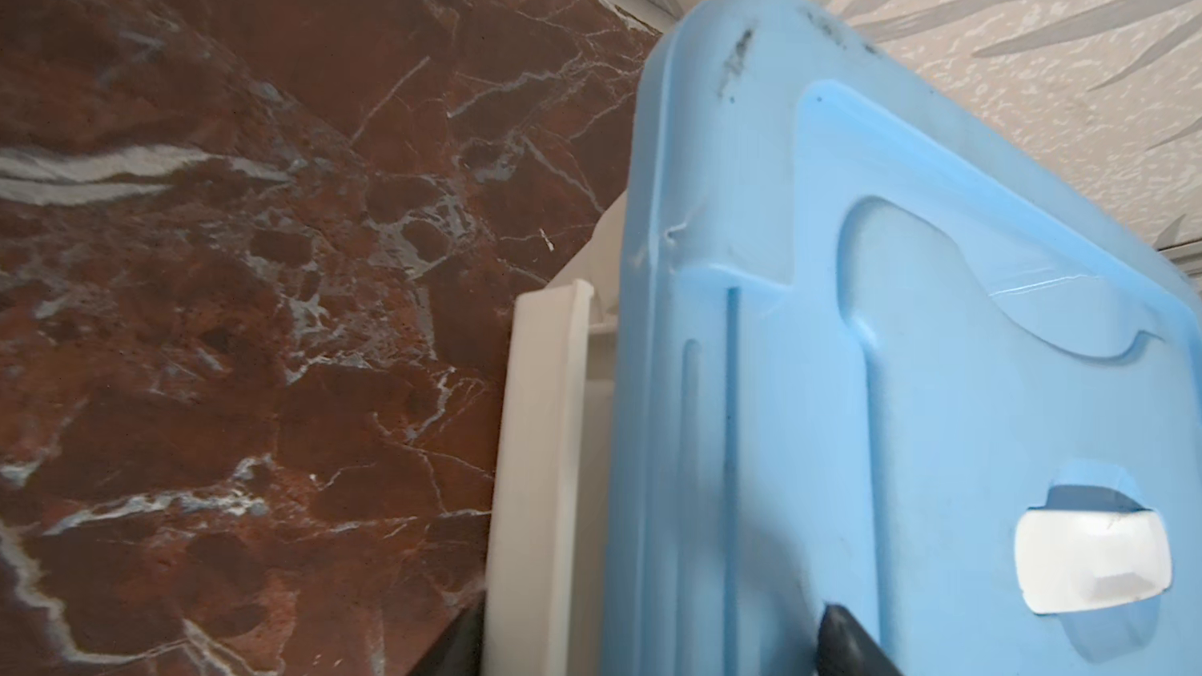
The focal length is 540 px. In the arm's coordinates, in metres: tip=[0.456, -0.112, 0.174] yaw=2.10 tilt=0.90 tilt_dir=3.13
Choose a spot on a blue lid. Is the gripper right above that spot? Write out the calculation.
Blue lid: at (916, 354)
Going straight down, the gripper lands at: (650, 642)
Error right in the image ≈ 0.064 m
Error up in the image ≈ 0.052 m
Image right, in the arm's axes = (cos(yaw), sin(yaw)) = (cos(2.10), sin(2.10)) = (-0.505, 0.863)
Image up, in the arm's axes = (-sin(yaw), cos(yaw)) = (-0.863, -0.505)
Move = error right × image right + error up × image up = 0.064 × (-0.505, 0.863) + 0.052 × (-0.863, -0.505) = (-0.077, 0.029) m
Target = tip + move = (0.456, -0.112) + (-0.077, 0.029) = (0.379, -0.083) m
Distance to move = √((-0.077)² + 0.029²) = 0.082 m
Lined up (within 0.02 m)? 0.082 ≥ 0.02, so no
